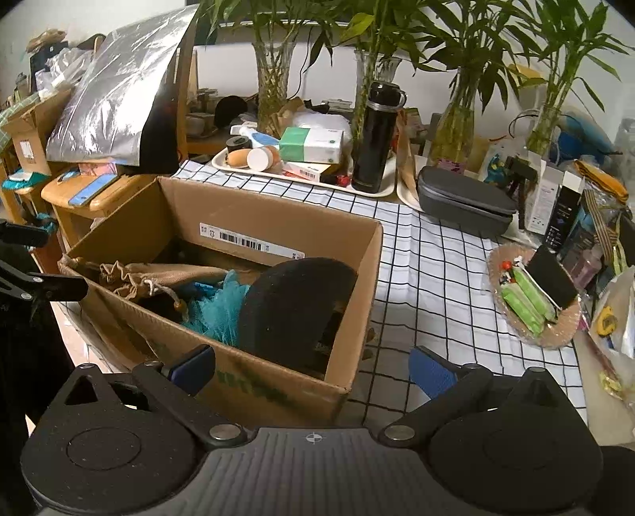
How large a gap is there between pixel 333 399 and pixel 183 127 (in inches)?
37.41

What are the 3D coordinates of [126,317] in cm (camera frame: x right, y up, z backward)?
(-13.3, -3.0, -18.0)

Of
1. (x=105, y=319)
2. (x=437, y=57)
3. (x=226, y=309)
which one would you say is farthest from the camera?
(x=437, y=57)

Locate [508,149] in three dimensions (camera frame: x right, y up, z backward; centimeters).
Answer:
(48.6, 31.5, -57.7)

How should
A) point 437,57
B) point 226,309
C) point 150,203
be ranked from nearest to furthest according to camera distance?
point 226,309
point 150,203
point 437,57

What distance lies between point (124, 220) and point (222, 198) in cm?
10.8

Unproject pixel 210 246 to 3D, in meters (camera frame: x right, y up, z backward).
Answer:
(-0.119, 0.033, -0.326)

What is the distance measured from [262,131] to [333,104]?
0.426 meters

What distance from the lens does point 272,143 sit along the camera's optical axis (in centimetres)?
65.8

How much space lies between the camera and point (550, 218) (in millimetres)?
494

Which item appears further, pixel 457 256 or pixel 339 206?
pixel 339 206

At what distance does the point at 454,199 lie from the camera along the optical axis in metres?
0.491

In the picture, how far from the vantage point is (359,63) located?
1.766 ft

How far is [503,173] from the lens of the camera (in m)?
0.574

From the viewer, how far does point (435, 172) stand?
0.557 meters

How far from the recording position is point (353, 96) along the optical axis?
1.017 m

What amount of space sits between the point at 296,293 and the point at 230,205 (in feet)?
0.381

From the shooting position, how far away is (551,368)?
331mm

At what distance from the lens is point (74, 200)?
55.9cm

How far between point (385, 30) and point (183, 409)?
67.7 centimetres

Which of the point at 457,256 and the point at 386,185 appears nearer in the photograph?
the point at 457,256

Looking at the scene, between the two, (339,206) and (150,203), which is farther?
(339,206)

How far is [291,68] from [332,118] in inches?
23.35
